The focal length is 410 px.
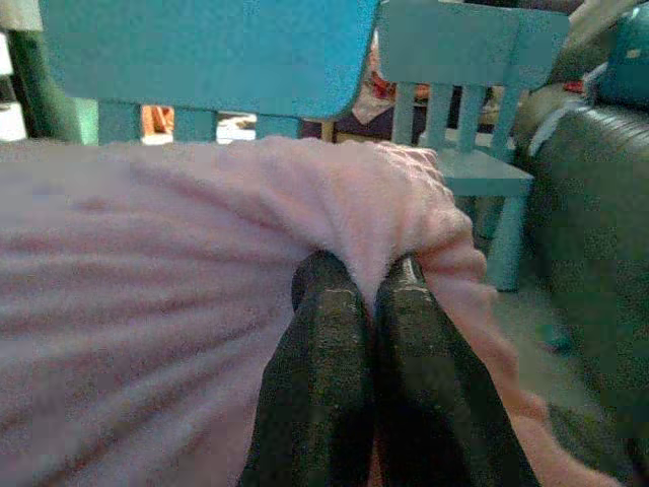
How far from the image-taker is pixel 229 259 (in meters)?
0.106

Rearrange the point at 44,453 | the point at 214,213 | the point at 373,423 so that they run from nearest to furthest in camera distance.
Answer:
1. the point at 373,423
2. the point at 44,453
3. the point at 214,213

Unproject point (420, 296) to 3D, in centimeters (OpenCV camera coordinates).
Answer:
(1.7, 1.0, 7.3)

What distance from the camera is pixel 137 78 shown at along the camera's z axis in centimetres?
43.3

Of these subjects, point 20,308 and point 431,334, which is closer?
point 431,334

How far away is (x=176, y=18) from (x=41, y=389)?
0.418 metres

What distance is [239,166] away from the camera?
0.390 feet

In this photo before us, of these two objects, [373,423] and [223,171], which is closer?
[373,423]

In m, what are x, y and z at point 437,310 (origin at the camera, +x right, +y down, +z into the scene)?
(0.019, 0.012, 0.071)

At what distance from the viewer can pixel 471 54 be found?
3.574ft

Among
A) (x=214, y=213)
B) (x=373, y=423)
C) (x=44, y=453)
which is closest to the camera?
(x=373, y=423)

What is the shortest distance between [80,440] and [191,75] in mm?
405

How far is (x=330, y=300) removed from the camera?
0.232 feet

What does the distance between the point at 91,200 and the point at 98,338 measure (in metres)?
0.042

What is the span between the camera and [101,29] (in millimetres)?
427

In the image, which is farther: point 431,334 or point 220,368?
point 220,368

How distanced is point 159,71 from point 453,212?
15.78 inches

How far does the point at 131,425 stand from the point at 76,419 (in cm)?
1.0

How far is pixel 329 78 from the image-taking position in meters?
0.403

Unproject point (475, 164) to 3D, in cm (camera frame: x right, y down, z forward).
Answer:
(37.0, -18.6, 102.9)

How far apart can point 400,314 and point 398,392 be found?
0.013 m

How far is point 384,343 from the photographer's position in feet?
0.228

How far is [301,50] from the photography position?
1.306 ft
